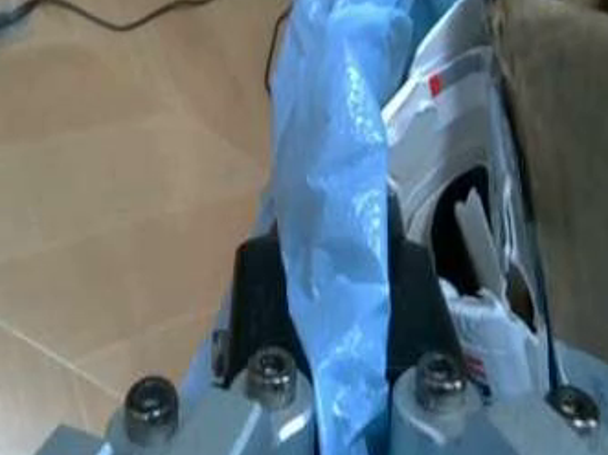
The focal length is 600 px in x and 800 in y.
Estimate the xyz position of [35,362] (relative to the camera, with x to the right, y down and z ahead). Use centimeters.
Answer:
(-34.9, 13.2, 75.7)

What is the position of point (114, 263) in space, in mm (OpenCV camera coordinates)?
(-275, 39, 855)

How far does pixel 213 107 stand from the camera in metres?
1.044

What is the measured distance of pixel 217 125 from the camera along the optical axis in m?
1.031

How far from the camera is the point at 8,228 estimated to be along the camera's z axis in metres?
0.806

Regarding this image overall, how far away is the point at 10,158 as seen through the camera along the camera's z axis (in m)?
0.844

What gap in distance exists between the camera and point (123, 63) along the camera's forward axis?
99.5 cm

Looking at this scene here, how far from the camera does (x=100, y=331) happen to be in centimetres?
80.9

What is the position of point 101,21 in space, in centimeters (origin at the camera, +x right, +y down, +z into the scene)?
(-34.8, -26.8, 100.7)

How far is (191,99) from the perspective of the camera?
40.47 inches

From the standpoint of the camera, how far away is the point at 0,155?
0.840 m

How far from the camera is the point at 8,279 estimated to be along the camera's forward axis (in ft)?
2.561
